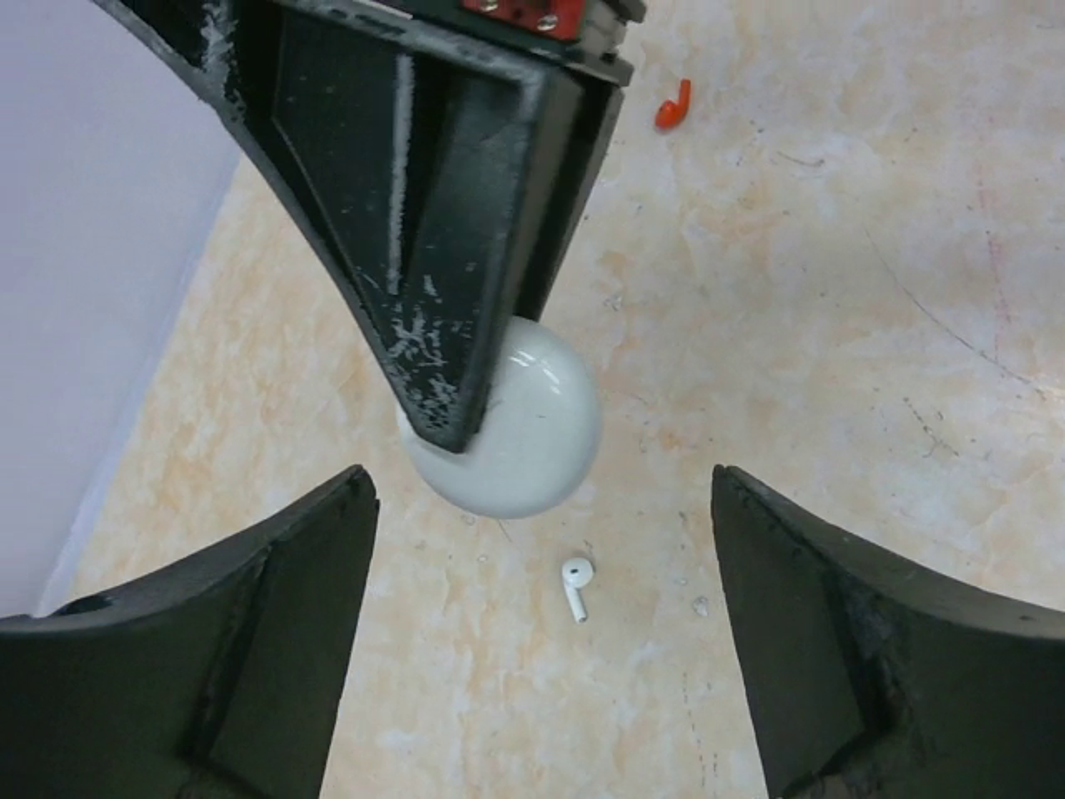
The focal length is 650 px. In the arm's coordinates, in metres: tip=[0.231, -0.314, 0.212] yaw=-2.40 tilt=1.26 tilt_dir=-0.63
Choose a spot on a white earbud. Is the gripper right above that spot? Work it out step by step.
White earbud: at (578, 573)
Going straight down, the gripper lands at: (545, 484)
Error right in the picture ~ -0.094 m, after correcting for the viewing angle (in raw pixels, the point is right of the landing spot)
Error up in the picture ~ -0.005 m
Picture right, in the arm's axes = (cos(yaw), sin(yaw)) = (cos(-2.40), sin(-2.40)) = (-0.737, -0.675)
Picture up, in the arm's axes = (-sin(yaw), cos(yaw)) = (0.675, -0.737)
Move = error right * picture right + error up * picture up = -0.094 * (-0.737, -0.675) + (-0.005) * (0.675, -0.737) = (0.066, 0.067) m
New position = tip + move = (0.231, -0.314) + (0.066, 0.067) = (0.297, -0.247) m
Length of the move = sqrt(0.066**2 + 0.067**2) = 0.094 m
Lined up (within 0.02 m)? 0.094 >= 0.02, so no
